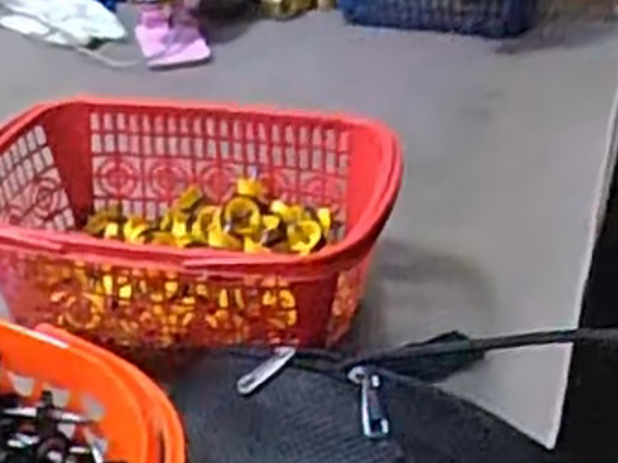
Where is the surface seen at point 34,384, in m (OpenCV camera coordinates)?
(-0.141, 0.079, 0.563)

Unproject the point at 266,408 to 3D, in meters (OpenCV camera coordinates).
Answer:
(-0.023, 0.093, 0.589)

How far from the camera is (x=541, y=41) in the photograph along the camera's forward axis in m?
1.152

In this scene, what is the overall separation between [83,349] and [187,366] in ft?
0.529

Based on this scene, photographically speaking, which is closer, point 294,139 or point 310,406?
point 310,406

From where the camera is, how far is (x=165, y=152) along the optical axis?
0.819 meters

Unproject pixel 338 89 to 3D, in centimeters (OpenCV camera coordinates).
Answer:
(3.0, -15.0, 119.1)

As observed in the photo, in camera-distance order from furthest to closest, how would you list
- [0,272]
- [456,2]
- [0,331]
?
1. [456,2]
2. [0,272]
3. [0,331]

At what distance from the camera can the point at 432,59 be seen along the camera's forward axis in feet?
3.907

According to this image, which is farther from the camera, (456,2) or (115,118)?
(456,2)

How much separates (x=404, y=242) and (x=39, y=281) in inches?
10.70

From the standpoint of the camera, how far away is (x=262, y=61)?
117.4 centimetres

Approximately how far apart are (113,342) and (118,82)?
471mm

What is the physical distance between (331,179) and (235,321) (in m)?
0.160

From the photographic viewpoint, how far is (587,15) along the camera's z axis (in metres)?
1.193

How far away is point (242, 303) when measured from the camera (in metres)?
0.688

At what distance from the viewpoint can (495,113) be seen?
1.036 m

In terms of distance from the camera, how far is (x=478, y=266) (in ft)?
2.752

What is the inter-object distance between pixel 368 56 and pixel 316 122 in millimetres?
434

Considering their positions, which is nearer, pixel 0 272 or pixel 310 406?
pixel 310 406

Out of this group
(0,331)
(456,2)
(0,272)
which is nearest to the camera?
(0,331)

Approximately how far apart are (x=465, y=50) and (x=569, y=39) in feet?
0.328

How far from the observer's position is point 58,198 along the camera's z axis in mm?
821
